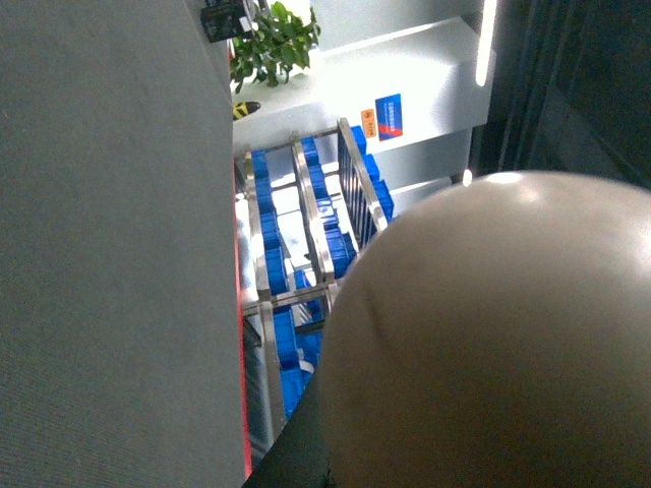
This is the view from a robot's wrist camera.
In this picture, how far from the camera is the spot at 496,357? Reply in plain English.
Looks like 6.5 cm.
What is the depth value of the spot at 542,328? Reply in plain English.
The spot at 542,328 sits about 6.4 cm away.
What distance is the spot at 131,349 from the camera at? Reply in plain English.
39.5 cm from the camera.
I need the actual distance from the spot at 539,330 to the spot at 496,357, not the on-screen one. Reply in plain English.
Close to 0.8 cm.
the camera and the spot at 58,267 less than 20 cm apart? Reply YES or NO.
NO
